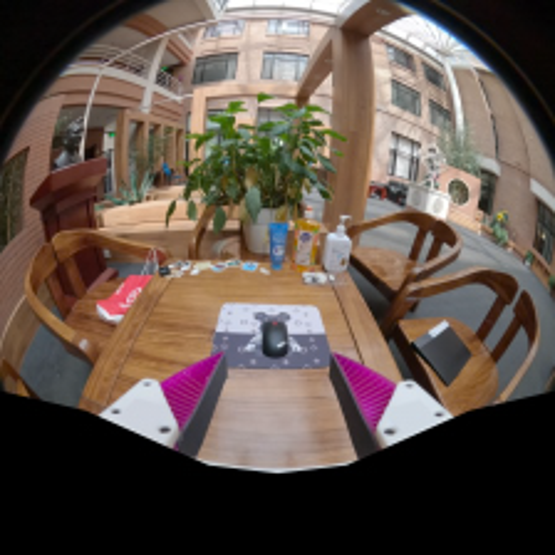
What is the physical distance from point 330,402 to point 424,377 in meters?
0.460

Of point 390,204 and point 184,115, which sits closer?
point 390,204

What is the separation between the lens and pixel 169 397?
0.087 metres

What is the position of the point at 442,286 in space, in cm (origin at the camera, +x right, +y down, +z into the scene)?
(70.2, 4.0, 72.6)

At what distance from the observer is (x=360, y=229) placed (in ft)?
4.534

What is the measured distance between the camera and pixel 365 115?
1.255 meters

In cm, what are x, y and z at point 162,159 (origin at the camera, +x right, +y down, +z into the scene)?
(-352.7, -357.1, 519.5)

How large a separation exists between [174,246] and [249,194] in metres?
1.135

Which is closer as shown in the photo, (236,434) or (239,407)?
(236,434)

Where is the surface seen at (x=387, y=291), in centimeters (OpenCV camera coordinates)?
(56.0, 7.3, 100.6)

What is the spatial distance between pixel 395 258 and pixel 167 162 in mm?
7076

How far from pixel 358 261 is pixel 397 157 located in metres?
7.189

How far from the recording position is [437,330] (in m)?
0.688

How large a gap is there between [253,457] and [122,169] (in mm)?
6168

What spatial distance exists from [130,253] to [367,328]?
3.406 feet

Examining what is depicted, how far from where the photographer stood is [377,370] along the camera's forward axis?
0.392 m

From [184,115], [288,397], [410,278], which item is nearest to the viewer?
[288,397]

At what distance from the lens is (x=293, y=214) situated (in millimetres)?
1090

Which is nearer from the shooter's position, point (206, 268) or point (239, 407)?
point (239, 407)

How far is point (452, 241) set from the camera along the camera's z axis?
100.5 centimetres

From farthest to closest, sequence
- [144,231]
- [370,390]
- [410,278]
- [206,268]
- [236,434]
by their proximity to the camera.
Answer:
[144,231] → [410,278] → [206,268] → [236,434] → [370,390]

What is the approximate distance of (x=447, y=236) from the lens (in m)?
1.062

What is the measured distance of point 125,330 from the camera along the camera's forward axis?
43.0cm
